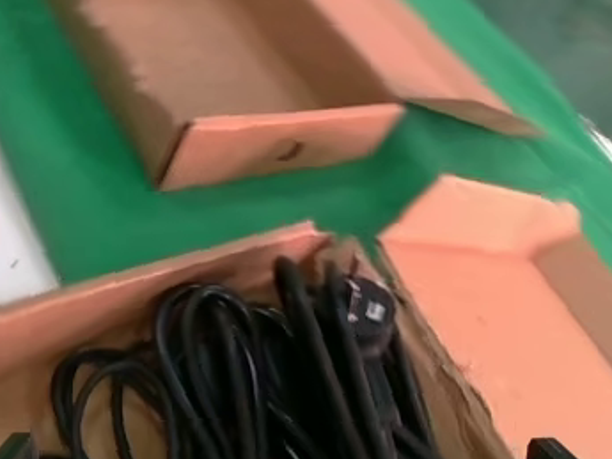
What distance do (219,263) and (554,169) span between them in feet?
1.273

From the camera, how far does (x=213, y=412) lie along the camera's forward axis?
283 mm

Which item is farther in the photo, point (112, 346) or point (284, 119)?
point (284, 119)

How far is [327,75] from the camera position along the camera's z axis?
0.506 m

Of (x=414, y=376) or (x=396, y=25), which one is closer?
(x=414, y=376)

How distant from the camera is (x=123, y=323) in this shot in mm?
311

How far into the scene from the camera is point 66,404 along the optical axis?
284mm

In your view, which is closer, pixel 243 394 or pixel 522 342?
pixel 243 394

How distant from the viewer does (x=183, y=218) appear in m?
0.388

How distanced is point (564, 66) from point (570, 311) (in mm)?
2324

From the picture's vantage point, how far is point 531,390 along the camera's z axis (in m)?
0.392

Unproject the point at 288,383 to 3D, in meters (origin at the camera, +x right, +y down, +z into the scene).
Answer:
(-0.009, 0.069, 0.321)

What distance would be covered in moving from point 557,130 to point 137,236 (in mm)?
448

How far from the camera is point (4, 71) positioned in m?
0.389

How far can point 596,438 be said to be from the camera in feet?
1.325

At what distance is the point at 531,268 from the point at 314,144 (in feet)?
0.596

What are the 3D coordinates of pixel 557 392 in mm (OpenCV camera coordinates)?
(141, 91, 409)
